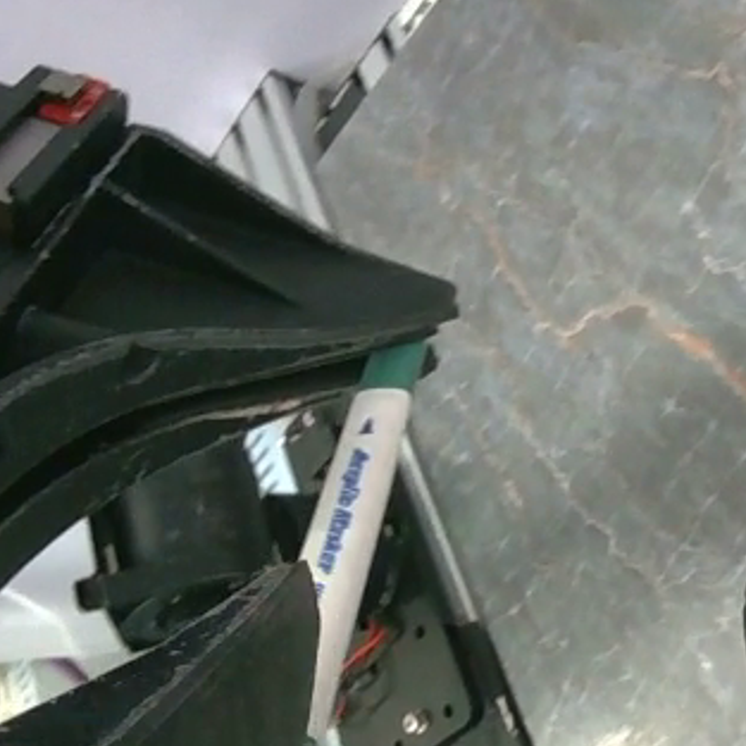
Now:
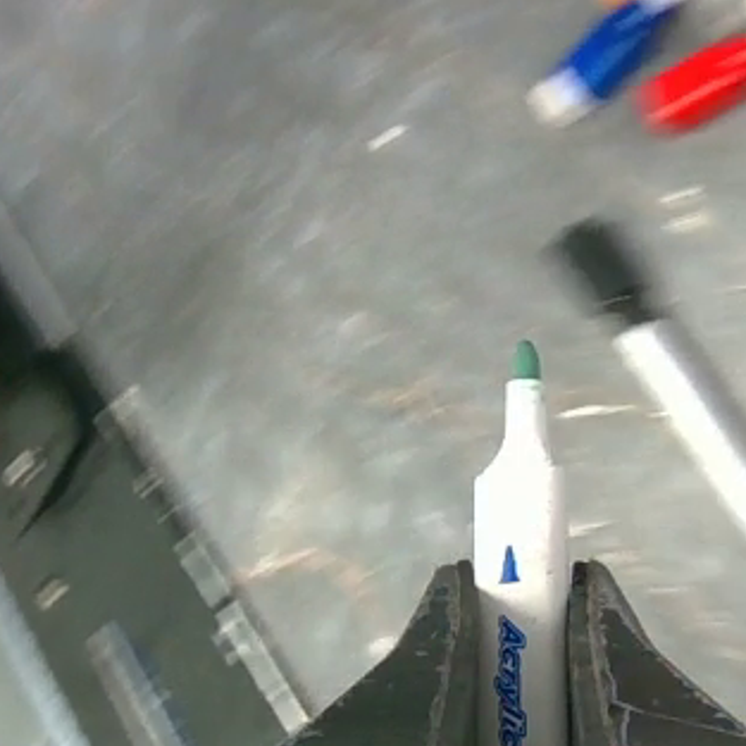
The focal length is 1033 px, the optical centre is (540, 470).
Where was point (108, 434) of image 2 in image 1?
[505, 721]
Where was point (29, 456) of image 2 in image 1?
[423, 712]
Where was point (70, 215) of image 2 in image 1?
[497, 512]
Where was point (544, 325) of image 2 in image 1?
out of view
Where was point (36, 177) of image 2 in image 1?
[470, 462]
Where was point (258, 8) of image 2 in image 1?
[740, 429]
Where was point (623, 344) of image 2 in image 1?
out of view
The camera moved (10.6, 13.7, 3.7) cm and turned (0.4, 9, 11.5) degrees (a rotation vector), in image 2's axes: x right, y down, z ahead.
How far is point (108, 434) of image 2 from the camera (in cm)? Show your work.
Same point in image 1: (505, 721)
Lens distortion: small
Without the rotation = (505, 721) rotated by (-0.4, -9, -11.5) degrees = (394, 751)
Shift in y = 751 − 434 = 317 px
Pixels from centre = 751 − 470 = 281 px
Depth = (focal length × move down − pixels from centre × move ahead) / shift = (1033 × 13.7 − 281 × 3.7) / 317 = (14152.1 − 1039.7) / 317 = 13112.4 / 317 = 41.4 cm
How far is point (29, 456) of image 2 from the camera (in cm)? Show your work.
Same point in image 1: (423, 712)
Lens distortion: small
Without the rotation = (423, 712) rotated by (-0.4, -9, -11.5) degrees = (309, 762)
Shift in y = 762 − 456 = 306 px
Pixels from centre = 762 − 470 = 292 px
Depth = (focal length × move down − pixels from centre × move ahead) / shift = (1033 × 13.7 − 292 × 3.7) / 306 = (14152.1 − 1080.4) / 306 = 13071.7 / 306 = 42.7 cm
